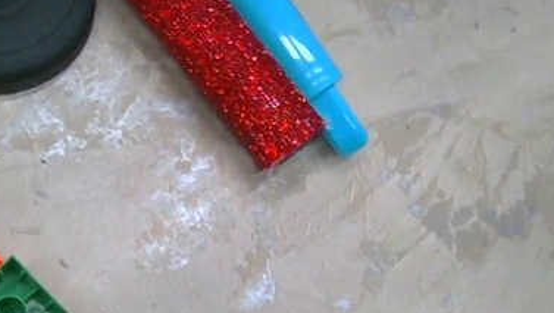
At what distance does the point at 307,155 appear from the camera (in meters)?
0.353

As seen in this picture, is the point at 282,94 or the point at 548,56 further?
the point at 548,56

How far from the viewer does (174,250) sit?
30.2cm

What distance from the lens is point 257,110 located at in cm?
31.5

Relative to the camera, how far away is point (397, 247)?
35.8 cm

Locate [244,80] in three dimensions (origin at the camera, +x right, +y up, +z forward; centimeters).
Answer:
(-1.7, 3.7, 31.6)

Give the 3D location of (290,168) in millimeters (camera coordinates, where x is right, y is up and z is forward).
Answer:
(6, -7, 346)

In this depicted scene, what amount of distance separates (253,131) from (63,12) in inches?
4.24

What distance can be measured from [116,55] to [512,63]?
0.267m

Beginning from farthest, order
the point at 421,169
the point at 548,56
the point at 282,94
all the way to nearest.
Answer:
the point at 548,56 → the point at 421,169 → the point at 282,94

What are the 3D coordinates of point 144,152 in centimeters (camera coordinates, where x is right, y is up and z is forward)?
(-6.7, 0.2, 31.3)

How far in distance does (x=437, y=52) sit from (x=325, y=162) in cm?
11.9

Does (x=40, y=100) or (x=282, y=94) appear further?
(x=282, y=94)

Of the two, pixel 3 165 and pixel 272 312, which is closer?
pixel 3 165

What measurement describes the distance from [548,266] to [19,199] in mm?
314

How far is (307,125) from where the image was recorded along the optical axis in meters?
0.323

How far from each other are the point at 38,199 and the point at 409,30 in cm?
25.3

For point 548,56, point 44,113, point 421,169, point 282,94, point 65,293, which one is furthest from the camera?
point 548,56

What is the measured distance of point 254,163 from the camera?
13.27 inches

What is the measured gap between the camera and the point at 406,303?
349mm

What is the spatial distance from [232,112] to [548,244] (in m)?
0.225

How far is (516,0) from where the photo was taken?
46.8 centimetres

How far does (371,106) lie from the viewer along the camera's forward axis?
0.383m
